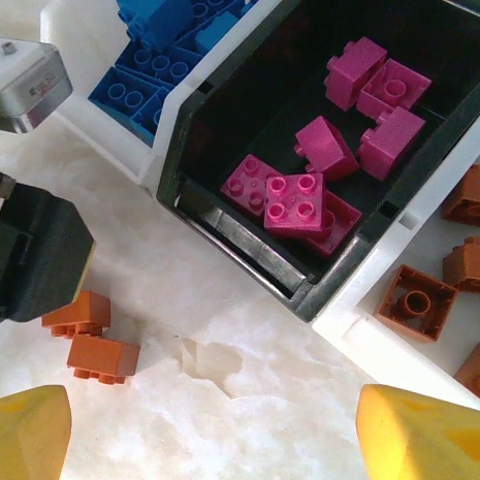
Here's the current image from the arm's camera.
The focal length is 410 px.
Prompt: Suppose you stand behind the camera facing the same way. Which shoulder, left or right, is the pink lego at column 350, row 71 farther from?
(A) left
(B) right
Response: A

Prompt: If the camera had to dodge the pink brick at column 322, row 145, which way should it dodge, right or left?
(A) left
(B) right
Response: A

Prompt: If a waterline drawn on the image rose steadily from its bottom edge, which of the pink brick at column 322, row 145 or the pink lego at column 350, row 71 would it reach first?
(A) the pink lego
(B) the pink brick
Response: B

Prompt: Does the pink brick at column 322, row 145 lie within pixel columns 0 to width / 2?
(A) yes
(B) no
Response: B

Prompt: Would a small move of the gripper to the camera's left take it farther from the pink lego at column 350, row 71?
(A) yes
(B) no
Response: A

